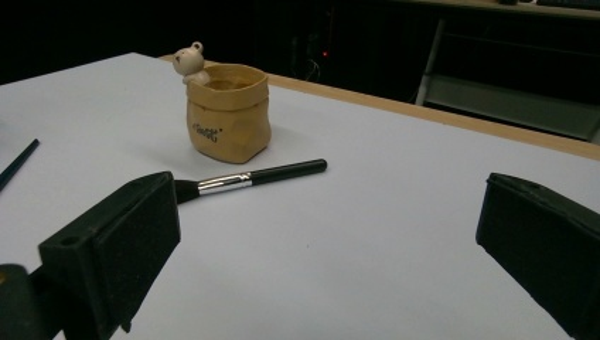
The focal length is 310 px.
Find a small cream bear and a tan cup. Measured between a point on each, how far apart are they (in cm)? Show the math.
Small cream bear: at (188, 60), depth: about 26.5 cm
Tan cup: at (228, 102), depth: about 26.4 cm
Difference in the image plane: about 5.1 cm
Depth difference = 26.5 - 26.4 = 0.1 cm
Total distance = sqrt(difference in the image plane^2 + depth difference^2) = sqrt(5.1^2 + 0.1^2) = 5.1 cm
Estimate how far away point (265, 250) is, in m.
0.217
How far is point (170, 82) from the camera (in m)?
0.489
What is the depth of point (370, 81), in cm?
169.6
